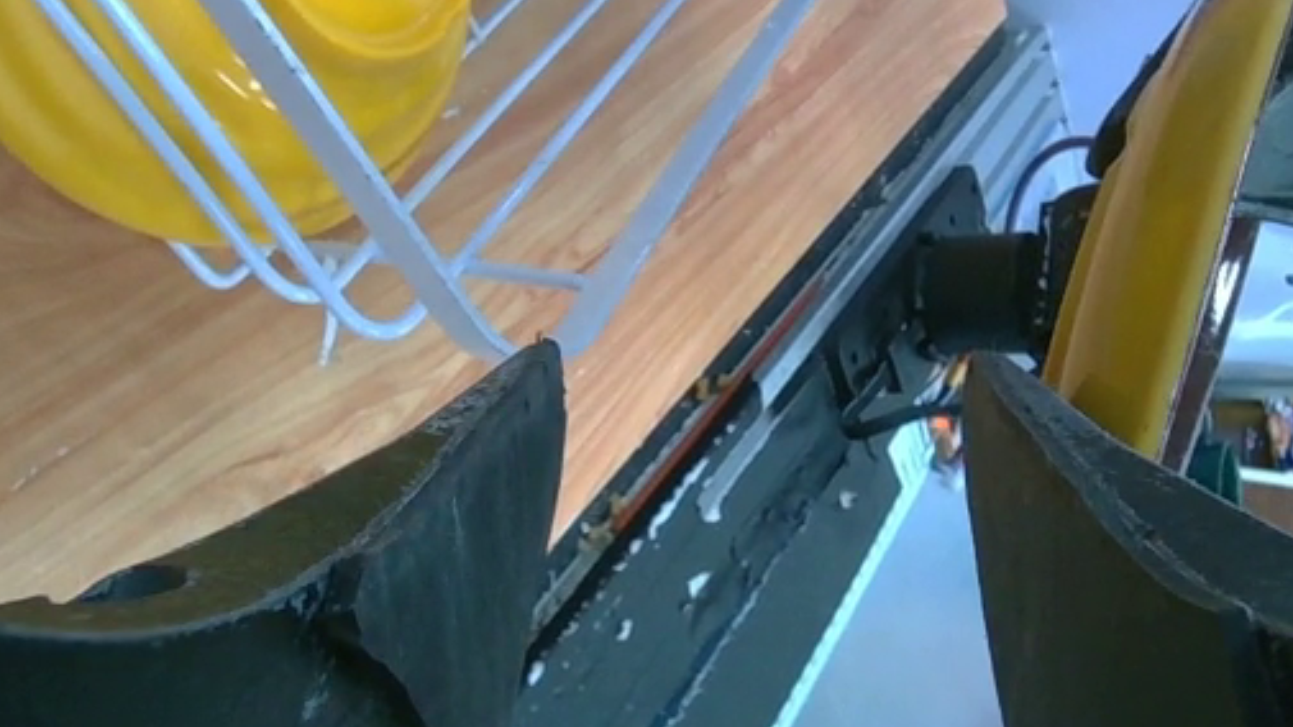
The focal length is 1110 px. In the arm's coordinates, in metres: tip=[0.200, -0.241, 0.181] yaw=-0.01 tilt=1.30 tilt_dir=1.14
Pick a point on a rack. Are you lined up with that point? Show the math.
Rack: pixel (403, 249)
Going straight down, the gripper lands at: (117, 387)
Error right in the image ≈ -0.013 m, ignoring height (the point only appears right of the landing spot because of the viewpoint)
Error up in the image ≈ 0.018 m
Image right, in the arm's axes = (cos(yaw), sin(yaw)) = (cos(-0.01), sin(-0.01)) = (1.000, -0.010)
Image up, in the arm's axes = (-sin(yaw), cos(yaw)) = (0.010, 1.000)
Move = error right * image right + error up * image up = -0.013 * (1.000, -0.010) + 0.018 * (0.010, 1.000) = (-0.013, 0.018) m
Goal = tip + move = (0.200, -0.241) + (-0.013, 0.018) = (0.187, -0.223) m
Distance to move = sqrt((-0.013)^2 + 0.018^2) = 0.022 m
Lined up (within 0.02 m)? 0.022 >= 0.02, so no
